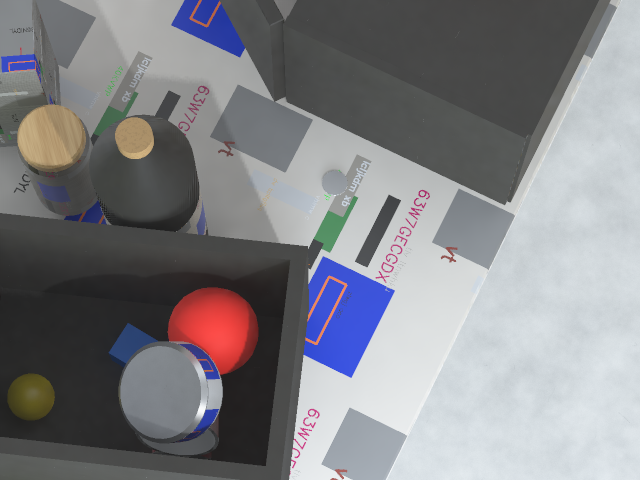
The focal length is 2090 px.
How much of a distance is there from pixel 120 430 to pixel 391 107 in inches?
15.19

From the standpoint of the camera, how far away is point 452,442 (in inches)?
99.56

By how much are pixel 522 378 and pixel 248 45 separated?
2.428ft

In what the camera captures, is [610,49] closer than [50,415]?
No

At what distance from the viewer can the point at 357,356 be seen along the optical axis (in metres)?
1.933

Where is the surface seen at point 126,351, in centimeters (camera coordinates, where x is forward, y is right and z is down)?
(189.8, -17.6, 10.1)

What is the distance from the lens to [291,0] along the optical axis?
202.7cm

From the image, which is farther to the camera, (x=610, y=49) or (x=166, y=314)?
(x=610, y=49)

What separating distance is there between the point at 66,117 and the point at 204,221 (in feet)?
0.525

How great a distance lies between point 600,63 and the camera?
2658 mm

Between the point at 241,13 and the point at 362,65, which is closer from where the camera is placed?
the point at 362,65

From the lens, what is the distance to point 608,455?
8.284 feet

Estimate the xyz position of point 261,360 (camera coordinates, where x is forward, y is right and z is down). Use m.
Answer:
(1.929, -0.054, 0.111)

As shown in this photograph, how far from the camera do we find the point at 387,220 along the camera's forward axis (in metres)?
1.968

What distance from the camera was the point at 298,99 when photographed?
197.4 centimetres

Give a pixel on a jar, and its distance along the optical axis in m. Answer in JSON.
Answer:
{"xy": [57, 159], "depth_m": 1.827}

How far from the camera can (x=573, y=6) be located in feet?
5.932

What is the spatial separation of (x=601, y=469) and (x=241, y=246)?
0.926 metres

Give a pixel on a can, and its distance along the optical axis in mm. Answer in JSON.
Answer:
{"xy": [170, 391], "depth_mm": 1730}
